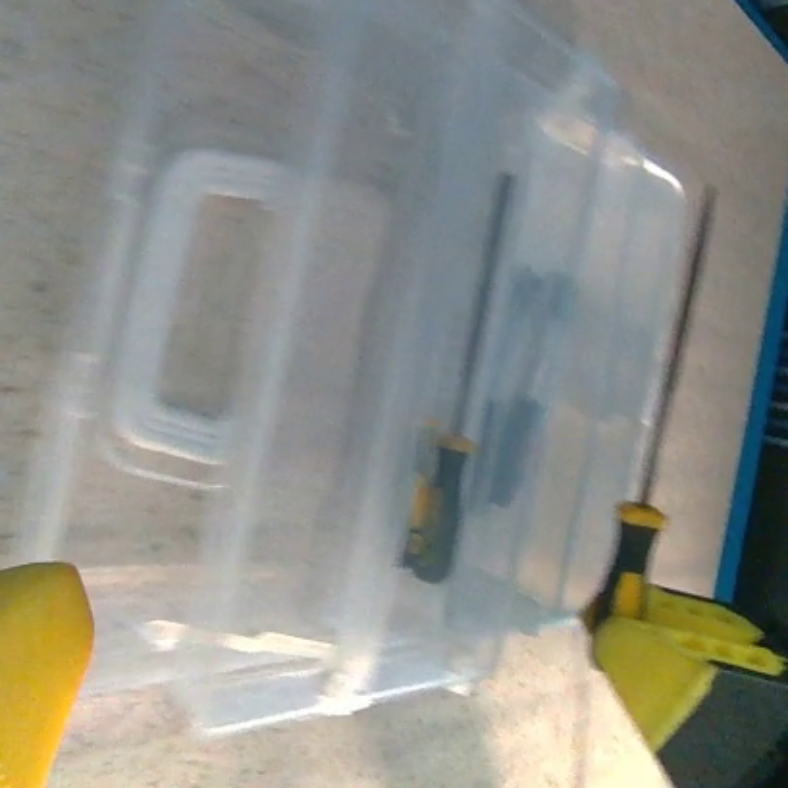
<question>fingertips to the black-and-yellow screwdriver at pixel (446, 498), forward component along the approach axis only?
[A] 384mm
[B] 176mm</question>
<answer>[B]</answer>
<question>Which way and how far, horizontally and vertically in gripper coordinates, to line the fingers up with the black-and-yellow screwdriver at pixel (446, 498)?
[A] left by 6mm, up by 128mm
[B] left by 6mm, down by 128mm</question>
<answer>[B]</answer>
